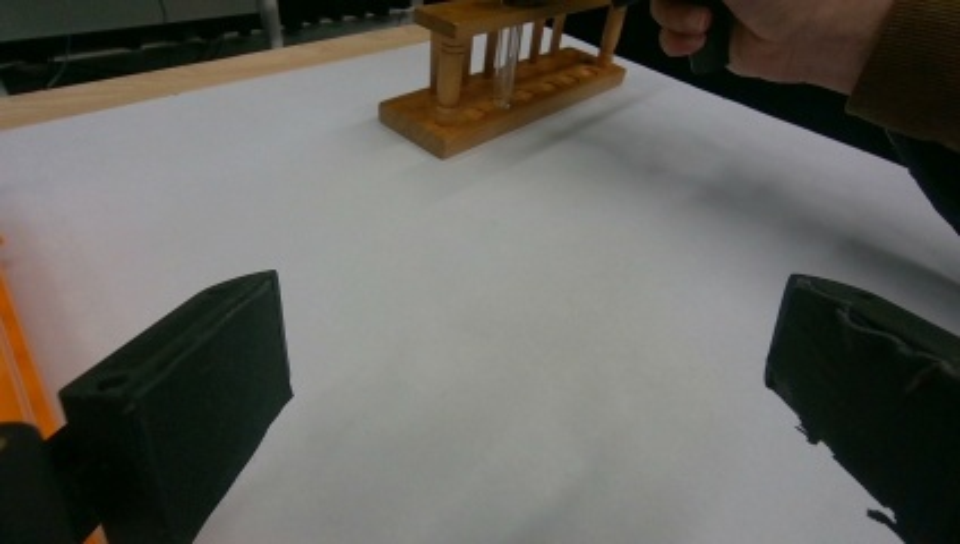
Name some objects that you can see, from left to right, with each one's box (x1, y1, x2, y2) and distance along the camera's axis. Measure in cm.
- wooden test tube rack: [378, 0, 627, 159]; 35.1 cm
- glass test tube: [494, 25, 523, 109]; 33.9 cm

